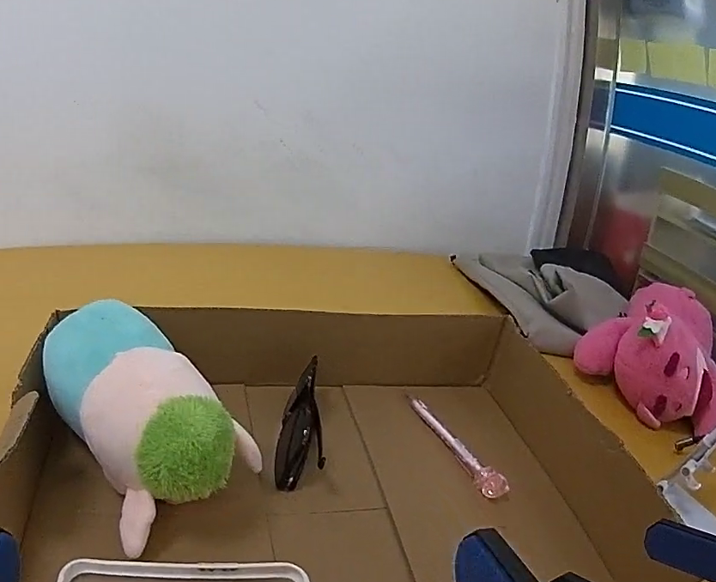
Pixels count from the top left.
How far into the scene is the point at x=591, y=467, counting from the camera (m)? That's 0.382m.
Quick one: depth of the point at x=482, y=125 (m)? The camera is 0.941m from the point at x=482, y=125.
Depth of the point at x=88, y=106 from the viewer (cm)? Roughly 71.6cm from the viewpoint.
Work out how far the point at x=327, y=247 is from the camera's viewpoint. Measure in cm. 93.9cm, roughly.
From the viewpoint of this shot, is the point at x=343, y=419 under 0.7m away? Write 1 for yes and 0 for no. 1
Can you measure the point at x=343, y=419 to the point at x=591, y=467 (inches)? Around 8.6in, point to point.
